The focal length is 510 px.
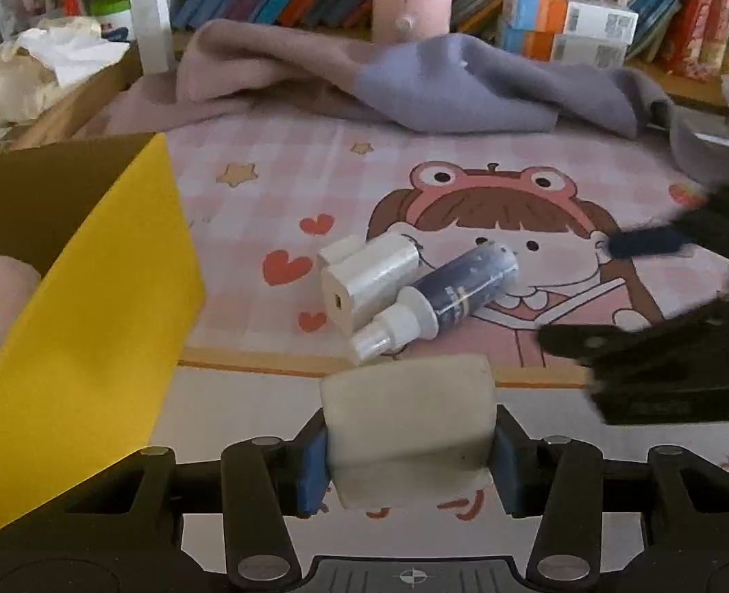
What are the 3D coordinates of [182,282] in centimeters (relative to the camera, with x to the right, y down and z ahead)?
(-10.5, -0.8, 28.2)

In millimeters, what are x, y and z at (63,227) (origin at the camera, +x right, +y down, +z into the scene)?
(-194, -43, 286)

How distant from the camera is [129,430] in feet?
0.752

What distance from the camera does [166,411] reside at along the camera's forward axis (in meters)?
0.262

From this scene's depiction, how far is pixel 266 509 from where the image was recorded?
0.255 ft

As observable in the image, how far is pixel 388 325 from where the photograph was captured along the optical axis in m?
0.270

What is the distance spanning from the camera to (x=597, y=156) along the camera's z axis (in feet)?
1.423

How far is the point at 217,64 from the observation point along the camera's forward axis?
17.64 inches

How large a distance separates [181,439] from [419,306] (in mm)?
146

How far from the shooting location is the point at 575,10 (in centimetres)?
44.3

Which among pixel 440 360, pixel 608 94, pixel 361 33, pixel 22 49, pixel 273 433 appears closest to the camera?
pixel 440 360

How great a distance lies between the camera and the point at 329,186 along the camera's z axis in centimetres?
39.7

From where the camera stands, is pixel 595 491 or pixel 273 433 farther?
pixel 273 433

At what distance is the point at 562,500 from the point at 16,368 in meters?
0.171

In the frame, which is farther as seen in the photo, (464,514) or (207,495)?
(464,514)

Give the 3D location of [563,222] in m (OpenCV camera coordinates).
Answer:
(0.151, -0.057, 0.368)

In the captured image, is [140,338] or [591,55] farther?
[591,55]

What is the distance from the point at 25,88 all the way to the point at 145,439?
0.373 metres

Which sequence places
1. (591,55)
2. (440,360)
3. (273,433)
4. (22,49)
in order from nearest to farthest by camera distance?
(440,360) → (273,433) → (22,49) → (591,55)

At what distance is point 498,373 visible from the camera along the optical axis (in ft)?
0.909

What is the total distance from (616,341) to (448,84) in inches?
12.30

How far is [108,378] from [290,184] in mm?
236

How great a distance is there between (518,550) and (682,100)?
0.530 metres
